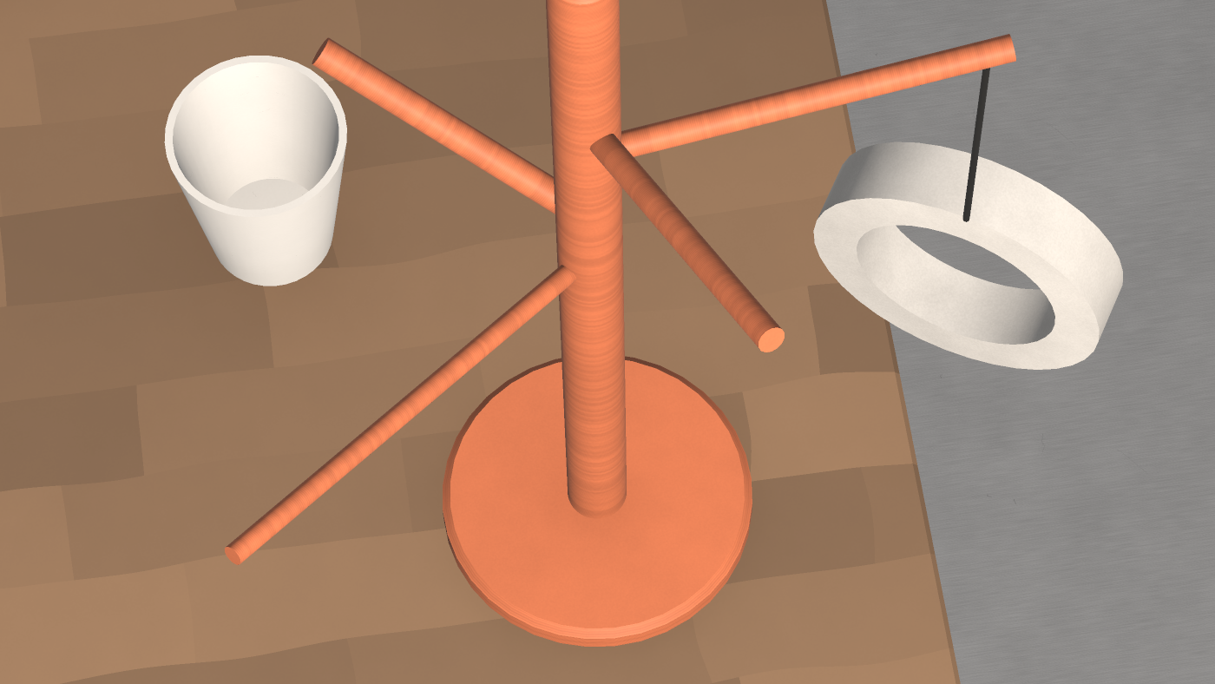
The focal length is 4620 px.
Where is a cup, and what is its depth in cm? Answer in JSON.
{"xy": [259, 163], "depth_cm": 180.1}
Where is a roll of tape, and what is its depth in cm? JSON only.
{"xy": [993, 224], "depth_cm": 159.5}
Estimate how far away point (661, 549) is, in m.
1.731
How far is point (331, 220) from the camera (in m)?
1.772
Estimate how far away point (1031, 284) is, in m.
2.685
